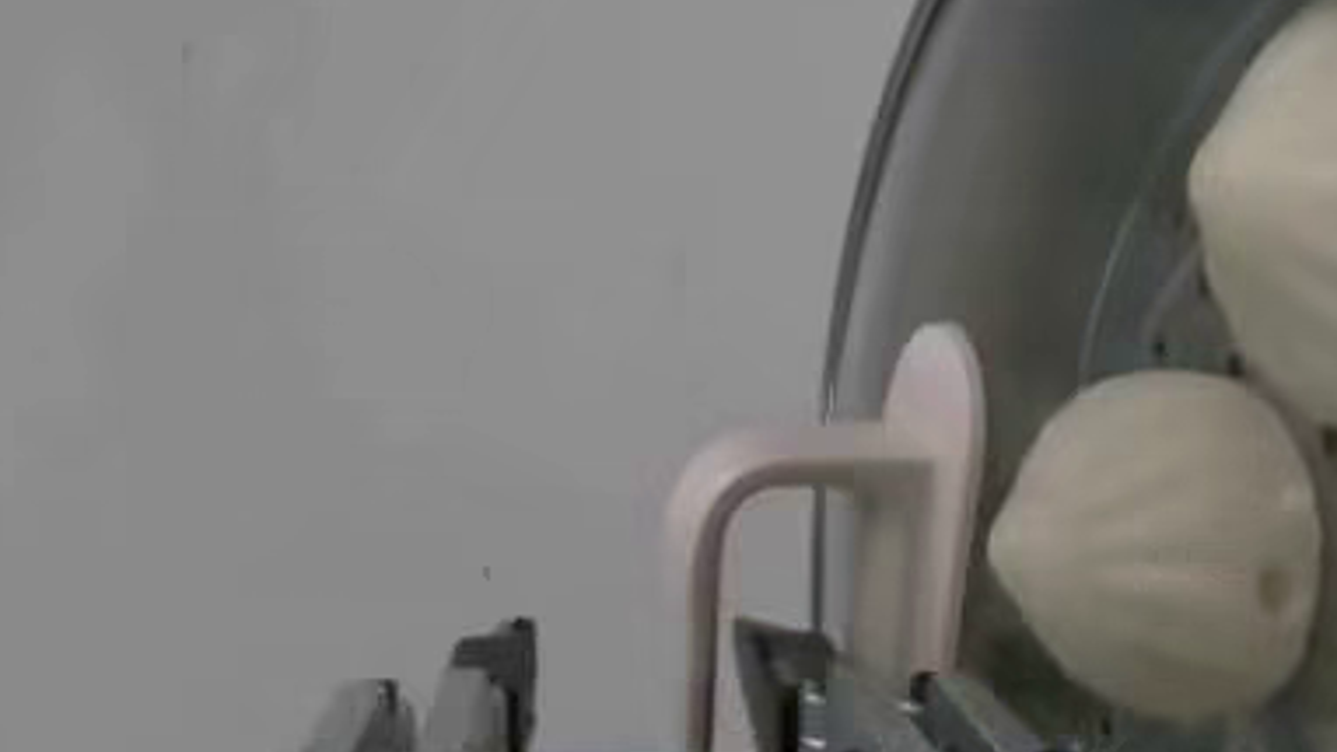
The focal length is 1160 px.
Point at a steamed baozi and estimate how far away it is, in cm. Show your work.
Location: (1163, 550)
Opposite edges: (1095, 695), (1249, 388)
Size in pixels = √((1249 − 1095)² + (695 − 388)²) = 343 px
True size ≈ 7.4 cm
Distance from the camera = focal length × true size / size in pixels = 1160 × 7.4 / 343 = 25.0 cm
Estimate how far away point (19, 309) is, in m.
0.507
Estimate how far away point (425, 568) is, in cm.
53.2
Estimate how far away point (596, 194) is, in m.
0.510
